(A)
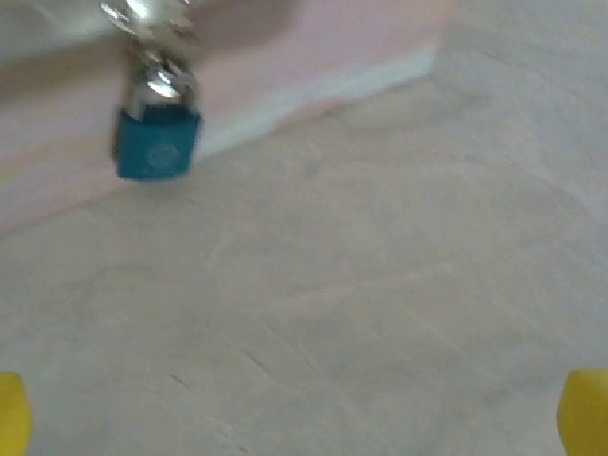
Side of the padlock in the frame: left.
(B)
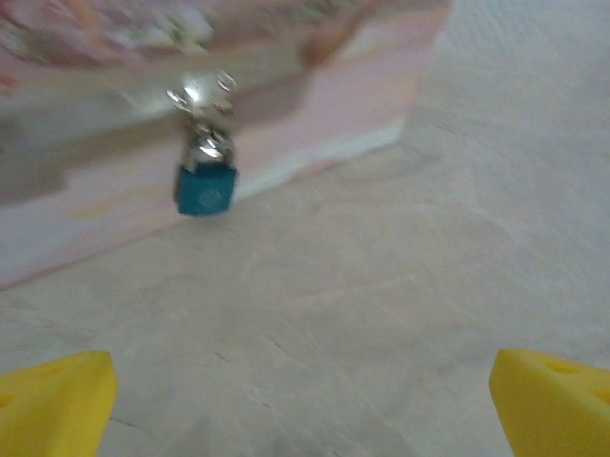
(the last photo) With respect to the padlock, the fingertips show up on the right side of the frame.
